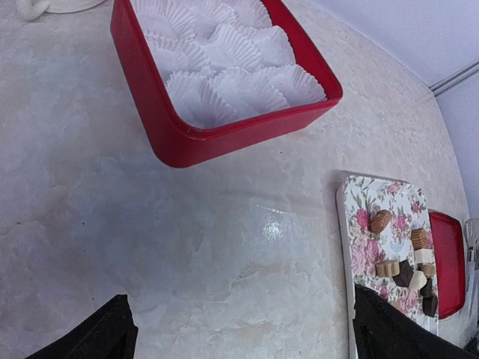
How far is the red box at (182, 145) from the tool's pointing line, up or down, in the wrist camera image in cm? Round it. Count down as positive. -3
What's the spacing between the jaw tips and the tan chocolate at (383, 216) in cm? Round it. 24
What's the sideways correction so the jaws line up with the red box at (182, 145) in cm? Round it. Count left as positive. +4
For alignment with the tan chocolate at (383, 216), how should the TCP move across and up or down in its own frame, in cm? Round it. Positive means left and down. -16, +7
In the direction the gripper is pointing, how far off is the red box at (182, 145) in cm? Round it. 10
